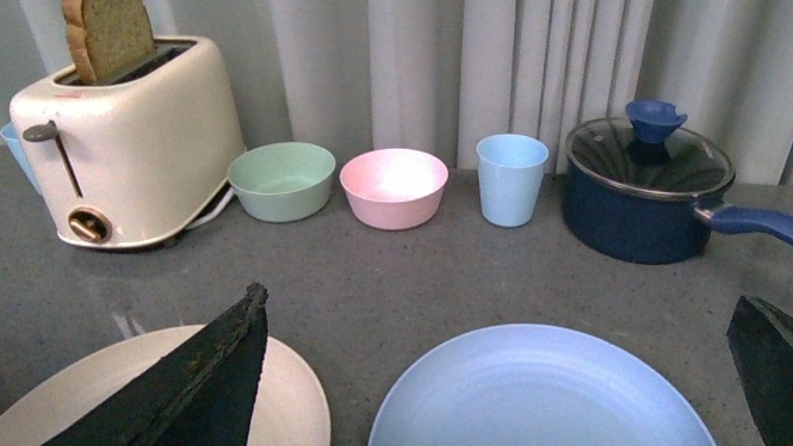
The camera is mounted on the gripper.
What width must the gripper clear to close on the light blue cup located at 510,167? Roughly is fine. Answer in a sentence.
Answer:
The light blue cup located at 510,167 is roughly 7 centimeters across.
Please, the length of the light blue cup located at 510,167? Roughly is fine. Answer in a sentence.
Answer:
The maximum extent of the light blue cup located at 510,167 is roughly 10 centimeters.
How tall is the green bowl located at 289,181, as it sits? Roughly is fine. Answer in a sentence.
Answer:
In this pose, the height of the green bowl located at 289,181 is 4 centimeters.
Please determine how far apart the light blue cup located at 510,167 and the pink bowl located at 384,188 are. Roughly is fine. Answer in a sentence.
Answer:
The Euclidean distance from the light blue cup located at 510,167 to the pink bowl located at 384,188 measures 17 centimeters.
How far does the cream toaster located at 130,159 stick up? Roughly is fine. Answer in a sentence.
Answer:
The cream toaster located at 130,159 rises 16 centimeters from the table.
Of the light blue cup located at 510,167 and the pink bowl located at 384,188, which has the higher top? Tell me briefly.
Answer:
The one that's taller is the light blue cup.
